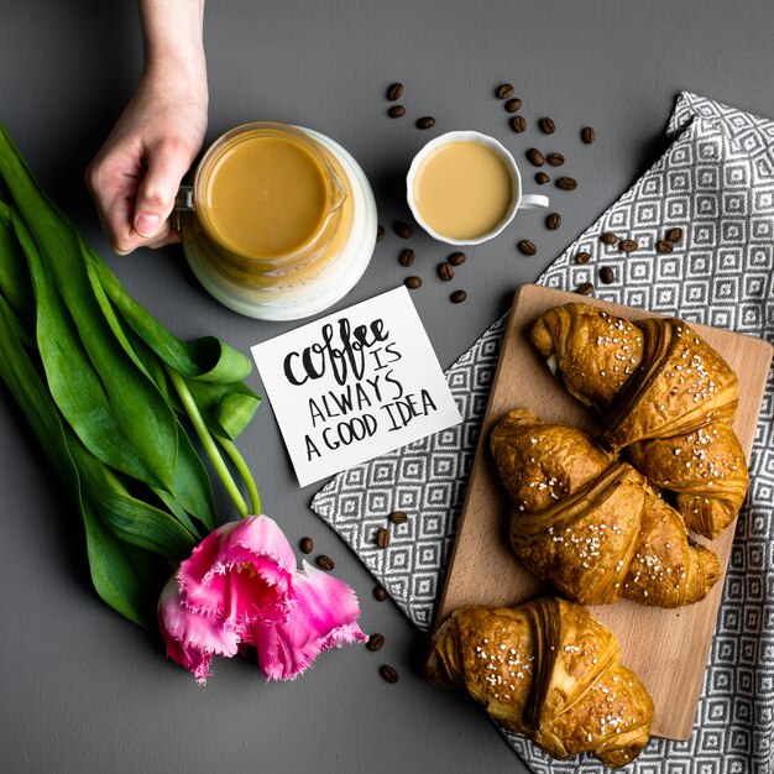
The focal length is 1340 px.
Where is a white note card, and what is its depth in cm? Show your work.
Position in the image: (355, 386)
Edges: (278, 418), (434, 354)
Span in pixels = √((434 − 278)² + (418 − 354)²) = 169 px
Actual span ≈ 9.9 cm
Distance from the camera = focal length × actual span / span in pixels = 1340 × 9.9 / 169 = 78.5 cm
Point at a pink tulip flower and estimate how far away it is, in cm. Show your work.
Position in the image: (255, 602)
Edges: (161, 595), (359, 612)
Span in pixels = √((359 − 161)² + (612 − 595)²) = 199 px
Actual span ≈ 10.5 cm
Distance from the camera = focal length × actual span / span in pixels = 1340 × 10.5 / 199 = 70.7 cm
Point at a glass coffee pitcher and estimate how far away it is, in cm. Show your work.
Position in the image: (277, 220)
Edges: (208, 148), (346, 292)
Span in pixels = √((346 − 208)² + (292 − 148)²) = 199 px
Actual span ≈ 10.6 cm
Distance from the camera = focal length × actual span / span in pixels = 1340 × 10.6 / 199 = 71.4 cm
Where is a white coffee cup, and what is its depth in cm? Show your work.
Position in the image: (507, 163)
Edges: (408, 171), (548, 203)
Span in pixels = √((548 − 408)² + (203 − 171)²) = 144 px
Actual span ≈ 8.1 cm
Distance from the camera = focal length × actual span / span in pixels = 1340 × 8.1 / 144 = 75.4 cm
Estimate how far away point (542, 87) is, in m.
0.80
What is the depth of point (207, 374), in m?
0.73
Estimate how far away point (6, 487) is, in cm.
78.1
